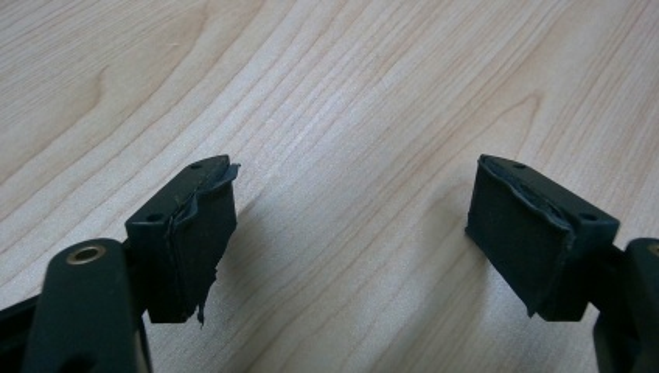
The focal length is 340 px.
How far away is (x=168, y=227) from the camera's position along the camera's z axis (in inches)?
2.54

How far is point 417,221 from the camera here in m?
0.104

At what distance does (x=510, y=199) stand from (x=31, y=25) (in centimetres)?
18.8

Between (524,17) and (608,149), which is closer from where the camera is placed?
(608,149)

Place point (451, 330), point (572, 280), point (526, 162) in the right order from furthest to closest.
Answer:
point (526, 162), point (451, 330), point (572, 280)

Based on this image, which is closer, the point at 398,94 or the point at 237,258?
the point at 237,258

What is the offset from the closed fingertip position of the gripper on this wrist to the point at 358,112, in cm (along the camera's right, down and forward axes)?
(0.0, -2.8, 0.9)

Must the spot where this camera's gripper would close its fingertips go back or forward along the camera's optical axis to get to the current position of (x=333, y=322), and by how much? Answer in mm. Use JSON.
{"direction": "back", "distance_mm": 19}

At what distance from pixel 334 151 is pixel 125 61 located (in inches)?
3.57

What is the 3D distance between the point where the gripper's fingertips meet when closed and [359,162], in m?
0.010

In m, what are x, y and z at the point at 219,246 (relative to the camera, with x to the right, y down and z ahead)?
(-0.028, 0.015, 0.087)

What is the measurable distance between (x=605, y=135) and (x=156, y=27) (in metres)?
0.176

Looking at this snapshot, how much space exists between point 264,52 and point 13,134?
93 mm

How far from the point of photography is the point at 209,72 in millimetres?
128

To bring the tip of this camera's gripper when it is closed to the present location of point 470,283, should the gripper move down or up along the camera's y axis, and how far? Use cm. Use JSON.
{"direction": "down", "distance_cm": 2.6}

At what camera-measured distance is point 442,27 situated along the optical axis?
13.8cm

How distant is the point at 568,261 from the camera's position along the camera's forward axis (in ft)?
0.197

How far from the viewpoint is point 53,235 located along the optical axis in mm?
102

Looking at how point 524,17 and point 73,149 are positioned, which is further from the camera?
point 524,17

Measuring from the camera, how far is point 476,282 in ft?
0.317

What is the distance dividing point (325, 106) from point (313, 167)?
0.98 inches

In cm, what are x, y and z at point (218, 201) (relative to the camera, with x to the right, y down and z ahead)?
(-2.7, 0.4, 8.3)

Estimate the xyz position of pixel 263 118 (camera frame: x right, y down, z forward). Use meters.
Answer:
(-0.023, -0.024, 0.120)

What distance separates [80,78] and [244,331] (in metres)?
0.113

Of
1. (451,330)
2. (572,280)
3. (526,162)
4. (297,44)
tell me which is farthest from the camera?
(297,44)

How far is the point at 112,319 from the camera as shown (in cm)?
5.0

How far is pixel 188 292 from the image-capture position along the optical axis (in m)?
0.071
